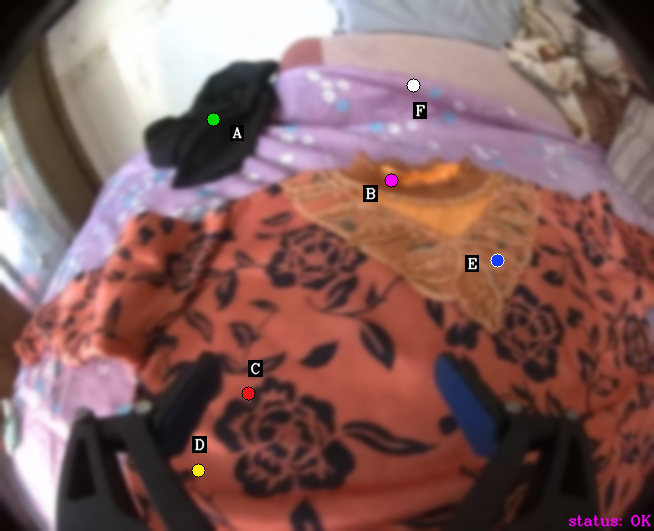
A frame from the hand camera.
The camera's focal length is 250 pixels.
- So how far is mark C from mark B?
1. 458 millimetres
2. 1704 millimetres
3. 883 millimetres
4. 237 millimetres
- 4
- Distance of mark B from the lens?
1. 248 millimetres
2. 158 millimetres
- 1
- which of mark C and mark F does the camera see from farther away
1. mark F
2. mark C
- 1
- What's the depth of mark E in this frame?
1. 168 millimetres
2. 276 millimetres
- 1
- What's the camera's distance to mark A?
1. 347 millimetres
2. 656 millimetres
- 1
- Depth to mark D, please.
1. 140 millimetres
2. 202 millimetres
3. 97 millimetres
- 3
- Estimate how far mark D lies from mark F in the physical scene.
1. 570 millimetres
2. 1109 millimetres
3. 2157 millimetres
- 1
